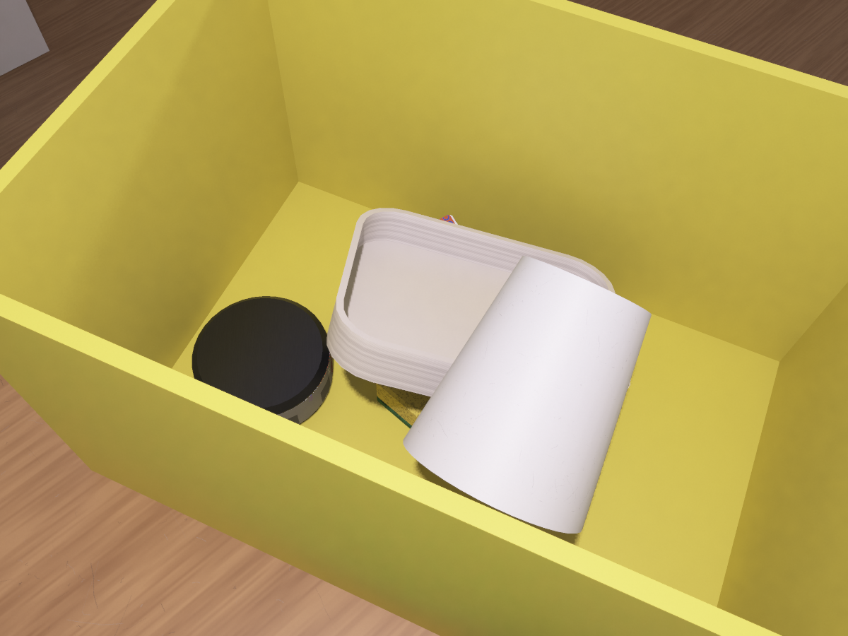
viewer distance to the can at (266,356):
0.507 meters
viewer distance to the cup at (534,397):
0.339 meters
viewer distance to the spot at (287,242):
0.593 meters
viewer distance to the spot at (590,153):
0.471 meters
viewer distance to the spot at (675,329):
0.563 meters
viewer distance to the spot at (664,52):
0.396 meters
far object the spot at (708,40) vs the spot at (652,581):
the spot at (708,40)
